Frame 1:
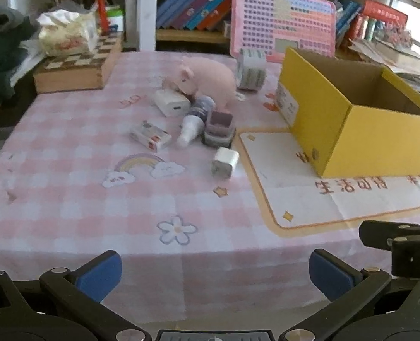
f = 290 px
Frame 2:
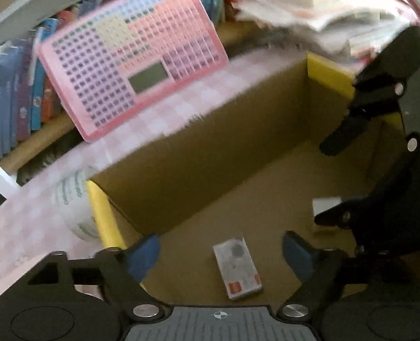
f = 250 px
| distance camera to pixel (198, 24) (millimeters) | 433 |
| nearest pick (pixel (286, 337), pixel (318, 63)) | pixel (286, 337) |
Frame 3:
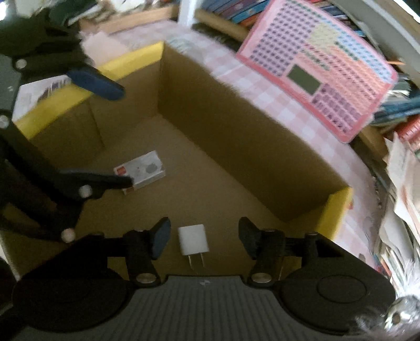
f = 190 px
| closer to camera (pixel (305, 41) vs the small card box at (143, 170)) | small card box at (143, 170) |
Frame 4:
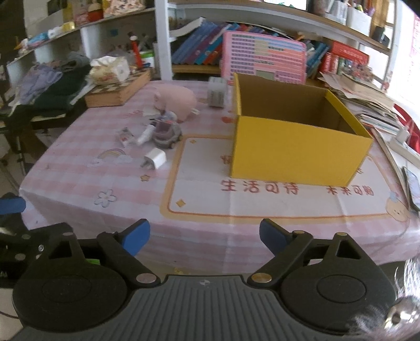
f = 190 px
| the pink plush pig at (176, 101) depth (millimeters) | 423 |
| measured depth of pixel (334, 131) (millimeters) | 234 |
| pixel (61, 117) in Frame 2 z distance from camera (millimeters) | 458 |
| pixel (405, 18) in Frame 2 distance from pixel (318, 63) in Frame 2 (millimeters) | 431 |
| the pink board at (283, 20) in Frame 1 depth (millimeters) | 704 |
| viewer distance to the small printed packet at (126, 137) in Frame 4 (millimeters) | 395 |
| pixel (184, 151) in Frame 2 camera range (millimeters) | 218 |
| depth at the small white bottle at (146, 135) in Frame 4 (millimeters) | 385 |
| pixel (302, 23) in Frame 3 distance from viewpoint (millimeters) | 276 |
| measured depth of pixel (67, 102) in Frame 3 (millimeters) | 135 |
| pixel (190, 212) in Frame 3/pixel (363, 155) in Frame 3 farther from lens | pixel (363, 155) in Frame 3 |
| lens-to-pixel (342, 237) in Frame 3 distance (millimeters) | 241 |
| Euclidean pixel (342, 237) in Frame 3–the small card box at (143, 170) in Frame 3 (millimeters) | 307 |
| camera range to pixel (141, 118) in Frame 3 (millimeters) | 253 |
